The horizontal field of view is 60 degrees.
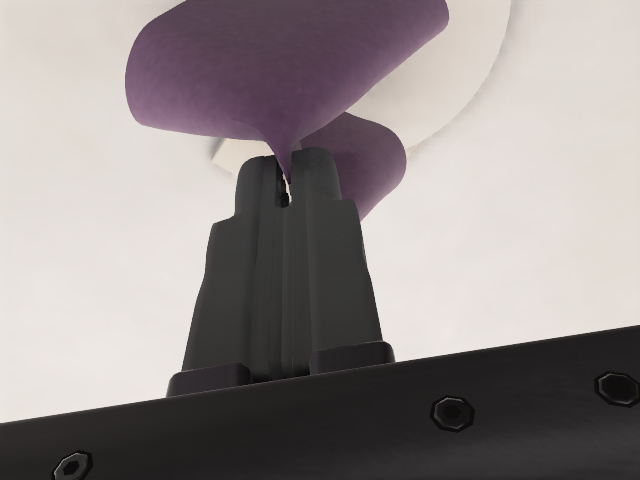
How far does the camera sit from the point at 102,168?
0.343 m

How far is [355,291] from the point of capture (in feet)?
0.308

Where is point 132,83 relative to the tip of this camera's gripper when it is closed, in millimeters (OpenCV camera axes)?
(-46, -33, 5)

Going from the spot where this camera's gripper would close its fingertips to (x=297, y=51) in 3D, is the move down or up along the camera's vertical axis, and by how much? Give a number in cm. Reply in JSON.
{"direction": "up", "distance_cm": 3.8}

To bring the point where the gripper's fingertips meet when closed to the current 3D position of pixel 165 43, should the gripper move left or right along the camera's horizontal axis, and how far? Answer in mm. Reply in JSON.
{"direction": "left", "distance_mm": 36}

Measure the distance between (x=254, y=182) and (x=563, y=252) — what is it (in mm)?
326

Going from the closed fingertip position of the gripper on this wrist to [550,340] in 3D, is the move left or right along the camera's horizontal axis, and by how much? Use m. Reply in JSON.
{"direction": "right", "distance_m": 0.035}

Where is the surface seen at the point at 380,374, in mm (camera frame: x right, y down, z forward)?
(7, 16, 66)

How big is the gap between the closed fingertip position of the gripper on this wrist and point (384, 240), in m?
0.237

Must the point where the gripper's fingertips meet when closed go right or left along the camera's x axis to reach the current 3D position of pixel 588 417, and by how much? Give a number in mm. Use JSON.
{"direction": "right", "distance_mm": 35}

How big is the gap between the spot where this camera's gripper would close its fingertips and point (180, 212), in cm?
22.7

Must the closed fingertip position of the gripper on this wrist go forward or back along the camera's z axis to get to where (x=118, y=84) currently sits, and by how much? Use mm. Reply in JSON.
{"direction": "forward", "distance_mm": 162}

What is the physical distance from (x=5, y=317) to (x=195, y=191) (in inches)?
7.19

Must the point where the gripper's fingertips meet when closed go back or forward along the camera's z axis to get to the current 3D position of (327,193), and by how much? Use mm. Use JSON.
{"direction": "back", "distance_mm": 29}

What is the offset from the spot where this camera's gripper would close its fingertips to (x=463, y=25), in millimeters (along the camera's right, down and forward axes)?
(80, -98, 131)

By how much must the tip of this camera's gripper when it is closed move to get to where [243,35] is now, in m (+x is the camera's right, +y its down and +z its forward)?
(-0.014, -0.045, 0.002)

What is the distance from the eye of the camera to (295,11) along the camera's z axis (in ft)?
0.549

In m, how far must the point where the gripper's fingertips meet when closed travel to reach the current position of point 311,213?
0.038

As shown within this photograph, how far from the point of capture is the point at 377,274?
0.400m

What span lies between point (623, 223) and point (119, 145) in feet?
1.111
